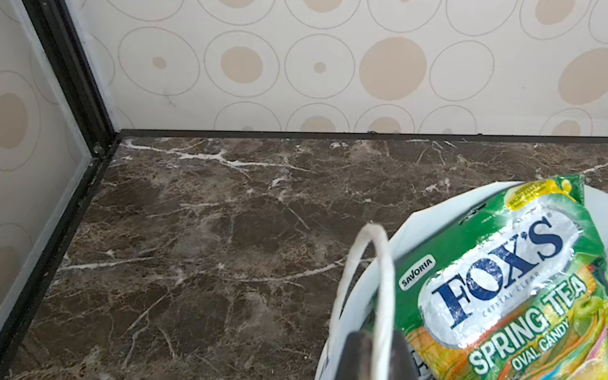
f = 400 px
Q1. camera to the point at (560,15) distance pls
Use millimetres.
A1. 504 mm.

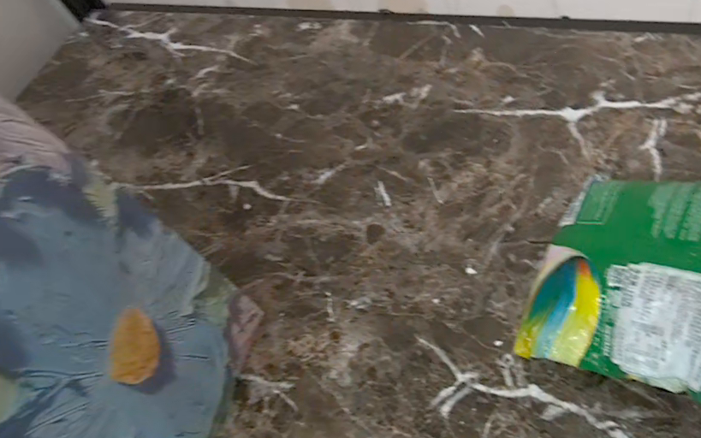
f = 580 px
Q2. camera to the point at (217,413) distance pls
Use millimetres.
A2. 390 mm.

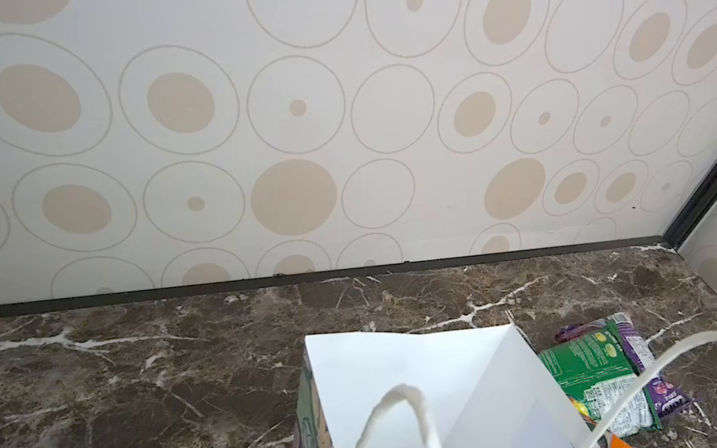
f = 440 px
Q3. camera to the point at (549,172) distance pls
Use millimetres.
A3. 663 mm.

